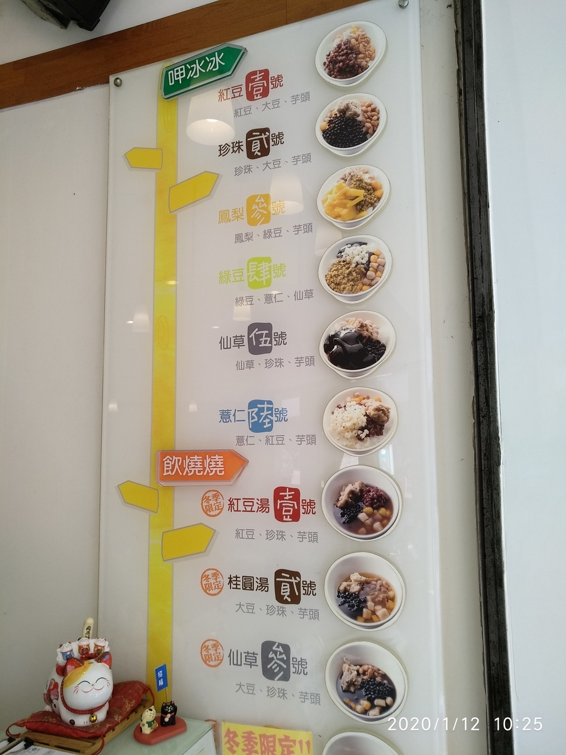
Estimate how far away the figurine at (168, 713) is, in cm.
87.0
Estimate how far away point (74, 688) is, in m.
0.819
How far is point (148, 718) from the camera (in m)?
0.838
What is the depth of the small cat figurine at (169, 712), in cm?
87.0
